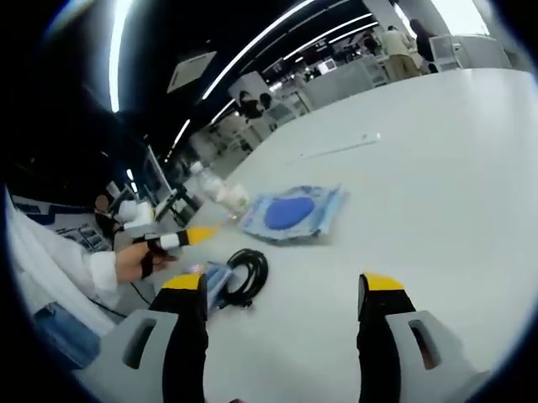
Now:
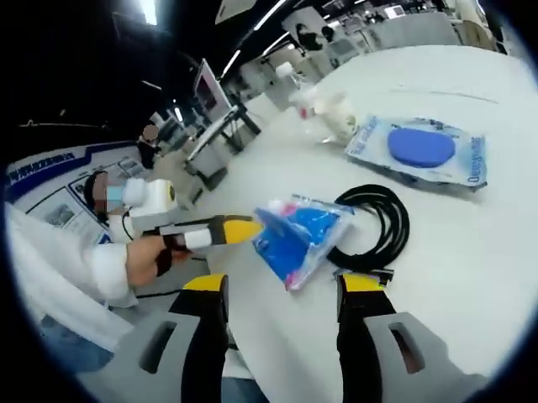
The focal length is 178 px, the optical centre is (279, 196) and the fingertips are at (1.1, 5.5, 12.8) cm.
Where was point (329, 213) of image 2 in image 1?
[221, 269]
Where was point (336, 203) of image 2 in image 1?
[227, 263]
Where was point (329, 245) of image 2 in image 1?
[215, 288]
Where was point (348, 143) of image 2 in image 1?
[240, 219]
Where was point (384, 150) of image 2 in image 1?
[262, 221]
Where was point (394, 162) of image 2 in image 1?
[266, 229]
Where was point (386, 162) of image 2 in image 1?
[260, 230]
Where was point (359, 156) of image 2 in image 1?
[245, 228]
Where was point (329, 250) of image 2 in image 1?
[216, 291]
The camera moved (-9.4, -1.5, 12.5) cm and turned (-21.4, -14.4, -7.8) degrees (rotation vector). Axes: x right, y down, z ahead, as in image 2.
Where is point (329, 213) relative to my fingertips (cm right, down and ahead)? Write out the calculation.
In image 1: (221, 269)
Lens distortion: too large to triangulate
Depth by eye: about 19.7 cm
Right of the camera: about 5.7 cm
Down from the camera: about 2.0 cm
Offset = (right, down, depth) - fingertips = (5.7, 2.0, 19.7) - (1.1, 5.5, 12.8) = (4.6, -3.5, 6.9) cm
Is that point where the fingertips would close? no
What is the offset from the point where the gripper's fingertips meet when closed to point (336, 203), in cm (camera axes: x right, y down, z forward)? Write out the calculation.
In image 1: (227, 263)
Lens distortion: too large to triangulate
Depth by eye: about 21.5 cm
Right of the camera: about 7.2 cm
Down from the camera: about 1.0 cm
Offset = (right, down, depth) - fingertips = (7.2, 1.0, 21.5) - (1.1, 5.5, 12.8) = (6.1, -4.5, 8.7) cm
Is that point where the fingertips would close? no
